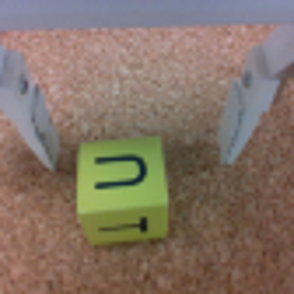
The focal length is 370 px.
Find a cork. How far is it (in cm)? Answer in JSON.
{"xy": [159, 54], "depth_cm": 24.2}
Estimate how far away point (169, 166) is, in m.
0.194
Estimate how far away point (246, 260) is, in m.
0.167
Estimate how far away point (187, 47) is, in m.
0.246
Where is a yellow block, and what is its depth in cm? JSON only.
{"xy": [124, 190], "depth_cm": 14.5}
